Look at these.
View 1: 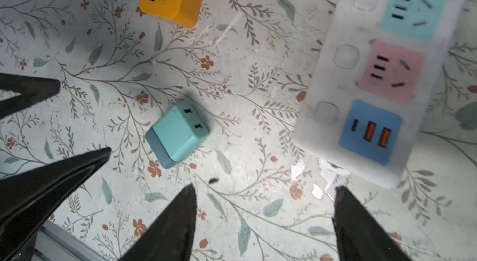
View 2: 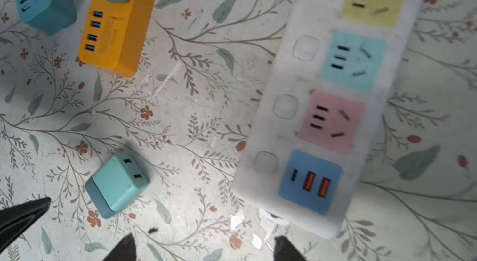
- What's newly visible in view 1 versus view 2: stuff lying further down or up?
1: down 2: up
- 1
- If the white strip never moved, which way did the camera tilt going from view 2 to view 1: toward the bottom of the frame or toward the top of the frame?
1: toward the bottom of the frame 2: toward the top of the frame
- 1
